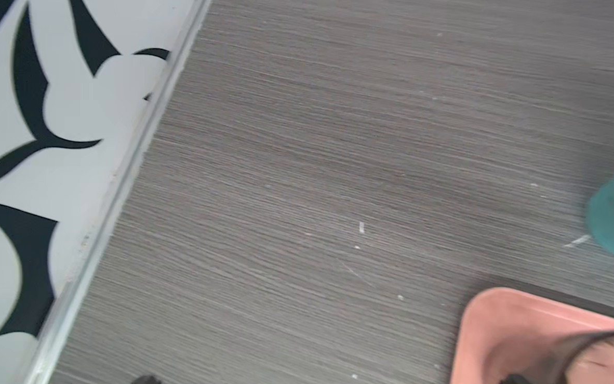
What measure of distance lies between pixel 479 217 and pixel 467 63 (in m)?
0.15

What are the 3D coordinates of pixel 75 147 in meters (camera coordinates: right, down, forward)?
(-0.248, -0.044, 0.390)

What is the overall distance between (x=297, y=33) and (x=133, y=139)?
0.24m

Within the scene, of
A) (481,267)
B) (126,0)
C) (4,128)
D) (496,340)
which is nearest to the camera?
(496,340)

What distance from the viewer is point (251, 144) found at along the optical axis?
0.37 m

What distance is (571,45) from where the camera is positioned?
342 millimetres

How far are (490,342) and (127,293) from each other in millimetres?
332

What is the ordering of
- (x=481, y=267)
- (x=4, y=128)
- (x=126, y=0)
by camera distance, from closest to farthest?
(x=481, y=267), (x=4, y=128), (x=126, y=0)

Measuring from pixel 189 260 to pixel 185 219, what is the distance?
0.04 metres

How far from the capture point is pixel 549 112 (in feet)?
1.07

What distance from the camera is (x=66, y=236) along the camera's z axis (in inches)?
15.89

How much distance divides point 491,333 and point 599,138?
0.656 feet

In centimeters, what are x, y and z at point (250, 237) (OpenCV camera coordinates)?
(-5.4, 4.1, 34.1)

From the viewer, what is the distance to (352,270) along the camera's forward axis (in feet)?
1.03

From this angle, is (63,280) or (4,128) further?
(63,280)

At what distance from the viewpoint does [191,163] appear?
376 mm

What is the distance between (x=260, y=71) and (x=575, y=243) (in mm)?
347

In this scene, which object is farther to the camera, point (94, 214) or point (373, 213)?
point (94, 214)

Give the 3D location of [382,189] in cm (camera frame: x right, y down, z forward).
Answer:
(7.4, -0.2, 33.1)

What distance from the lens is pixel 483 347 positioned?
10.83 inches

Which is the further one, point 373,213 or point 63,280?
point 63,280

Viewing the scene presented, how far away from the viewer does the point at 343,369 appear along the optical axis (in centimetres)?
29.2

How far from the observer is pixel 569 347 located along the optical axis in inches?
6.24
